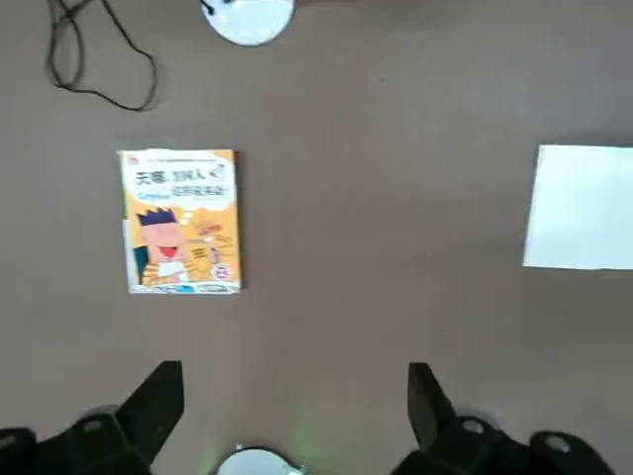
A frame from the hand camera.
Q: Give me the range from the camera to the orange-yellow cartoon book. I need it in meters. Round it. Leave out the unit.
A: 0.63
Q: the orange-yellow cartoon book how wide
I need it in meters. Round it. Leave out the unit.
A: 0.19
